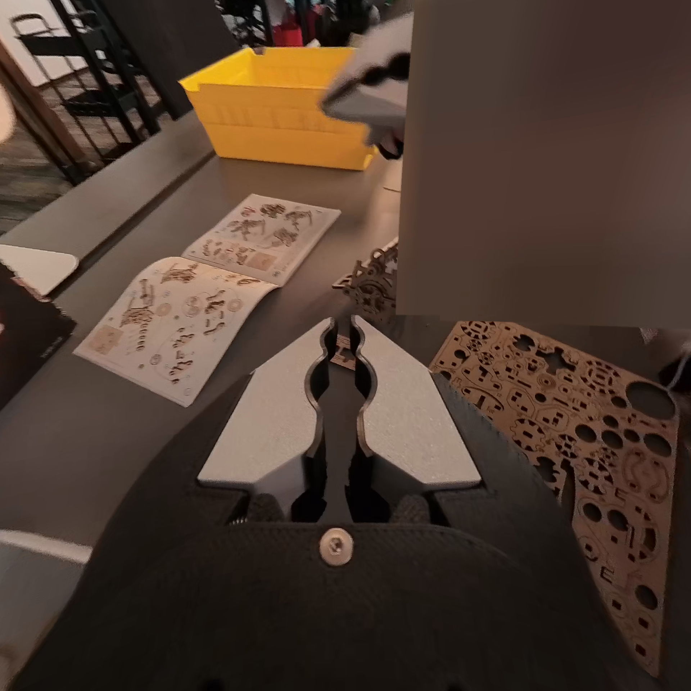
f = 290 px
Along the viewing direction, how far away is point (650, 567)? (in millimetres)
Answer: around 162 millimetres
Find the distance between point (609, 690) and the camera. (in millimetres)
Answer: around 37 millimetres
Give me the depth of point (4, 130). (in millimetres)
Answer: around 266 millimetres
